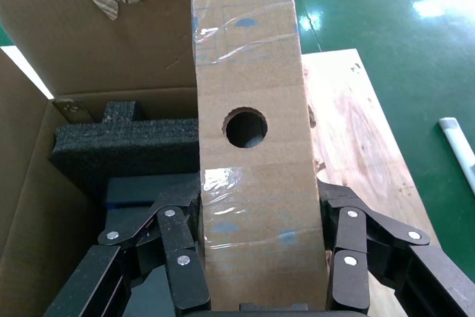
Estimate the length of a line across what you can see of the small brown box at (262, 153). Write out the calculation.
True size: about 4.8 cm
Edge pixels: (199, 161), (311, 148)
Size in pixels = sqrt((311 - 199)^2 + (161 - 148)^2) = 113 px
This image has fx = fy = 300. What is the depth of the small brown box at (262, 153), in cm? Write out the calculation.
Distance = focal length * true size / size in pixels = 300 * 4.8 / 113 = 12.7 cm
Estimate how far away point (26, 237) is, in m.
0.347
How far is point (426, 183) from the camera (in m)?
1.143
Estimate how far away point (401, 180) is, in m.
1.026
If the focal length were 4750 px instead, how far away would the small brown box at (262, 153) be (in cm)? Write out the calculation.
Distance = focal length * true size / size in pixels = 4750 * 4.8 / 113 = 201.8 cm
